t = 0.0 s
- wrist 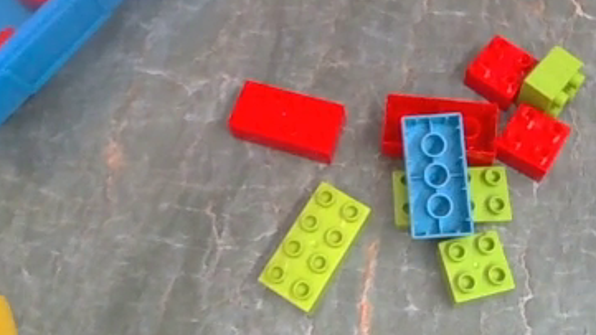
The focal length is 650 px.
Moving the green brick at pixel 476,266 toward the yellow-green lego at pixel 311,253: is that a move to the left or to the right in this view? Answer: left
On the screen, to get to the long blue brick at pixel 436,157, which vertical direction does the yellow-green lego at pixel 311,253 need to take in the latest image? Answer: up
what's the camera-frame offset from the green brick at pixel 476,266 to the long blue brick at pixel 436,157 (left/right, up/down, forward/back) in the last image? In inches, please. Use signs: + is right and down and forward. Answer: (-0.7, -2.2, 0.5)
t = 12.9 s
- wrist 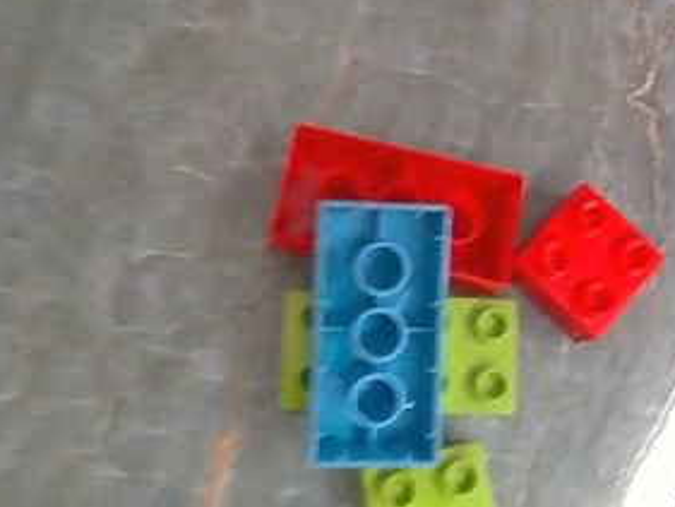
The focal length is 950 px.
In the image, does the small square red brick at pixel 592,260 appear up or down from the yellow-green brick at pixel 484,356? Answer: up
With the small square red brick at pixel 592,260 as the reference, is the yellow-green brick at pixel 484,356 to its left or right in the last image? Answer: left
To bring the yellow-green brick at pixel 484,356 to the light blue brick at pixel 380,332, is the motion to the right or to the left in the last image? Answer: left
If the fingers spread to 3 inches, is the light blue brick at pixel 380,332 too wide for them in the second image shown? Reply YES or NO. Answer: NO.
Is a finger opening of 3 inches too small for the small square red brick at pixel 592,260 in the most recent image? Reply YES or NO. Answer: NO.
